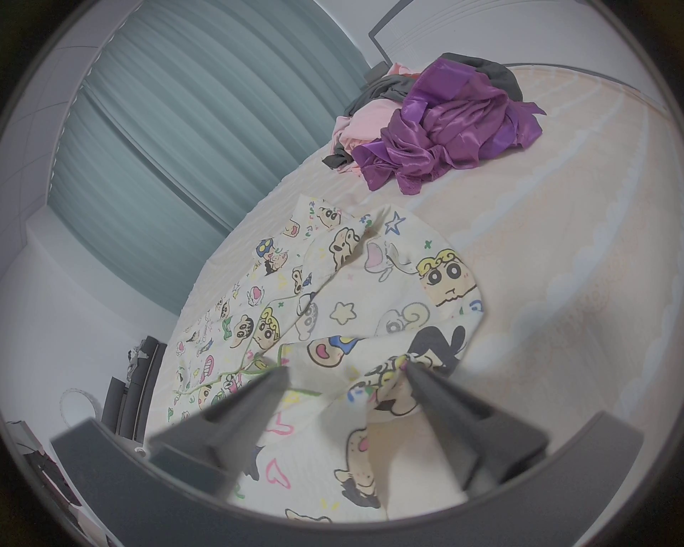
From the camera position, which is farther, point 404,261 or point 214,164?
point 214,164

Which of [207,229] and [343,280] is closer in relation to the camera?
[343,280]

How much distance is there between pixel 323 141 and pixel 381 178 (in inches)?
51.72

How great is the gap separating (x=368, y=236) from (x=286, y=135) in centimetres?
142.3

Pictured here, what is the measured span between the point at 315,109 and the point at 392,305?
1543 mm

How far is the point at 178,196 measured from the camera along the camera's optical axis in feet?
3.752

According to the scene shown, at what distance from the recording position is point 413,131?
0.168 meters

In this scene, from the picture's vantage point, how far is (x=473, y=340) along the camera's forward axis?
8.7 centimetres

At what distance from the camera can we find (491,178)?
138 millimetres

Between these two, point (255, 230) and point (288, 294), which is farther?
point (255, 230)

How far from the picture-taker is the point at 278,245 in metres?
0.304

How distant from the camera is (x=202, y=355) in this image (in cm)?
28.8

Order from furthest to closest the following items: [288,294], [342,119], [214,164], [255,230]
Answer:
[214,164] → [255,230] → [342,119] → [288,294]

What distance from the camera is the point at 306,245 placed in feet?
0.837

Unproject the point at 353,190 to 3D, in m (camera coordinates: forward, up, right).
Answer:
(0.302, 0.145, 0.020)

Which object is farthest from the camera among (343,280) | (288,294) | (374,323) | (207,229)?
(207,229)

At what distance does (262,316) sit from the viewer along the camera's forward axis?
0.685 feet

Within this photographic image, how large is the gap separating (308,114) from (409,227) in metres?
1.475

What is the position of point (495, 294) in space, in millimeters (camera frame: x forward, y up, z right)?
(92, -12, 94)

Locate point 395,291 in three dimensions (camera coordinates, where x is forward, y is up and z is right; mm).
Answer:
(132, -13, 40)

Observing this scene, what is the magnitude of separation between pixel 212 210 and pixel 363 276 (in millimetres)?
1685

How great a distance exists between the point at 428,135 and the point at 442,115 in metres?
0.029

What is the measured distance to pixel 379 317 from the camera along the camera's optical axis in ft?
0.419
